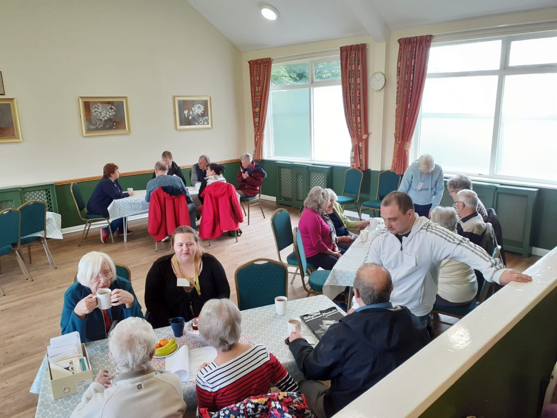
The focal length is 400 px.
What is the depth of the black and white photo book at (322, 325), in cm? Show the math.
Edge pixels: (311, 331), (336, 307)
True size ≈ 20.3 cm
Apparent size = √((336 − 311)² + (331 − 307)²) = 35 px
Distance = focal length × true size / apparent size = 400 × 20.3 / 35 = 232.0 cm
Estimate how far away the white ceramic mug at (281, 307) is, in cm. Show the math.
Edge pixels: (281, 296), (281, 315)
True size ≈ 11.6 cm
Apparent size = 315 − 296 = 19 px
Distance = focal length × true size / apparent size = 400 × 11.6 / 19 = 244.2 cm
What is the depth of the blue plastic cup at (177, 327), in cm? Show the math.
Edge pixels: (177, 316), (177, 337)
True size ≈ 11.5 cm
Apparent size = 337 − 316 = 21 px
Distance = focal length × true size / apparent size = 400 × 11.5 / 21 = 219.0 cm
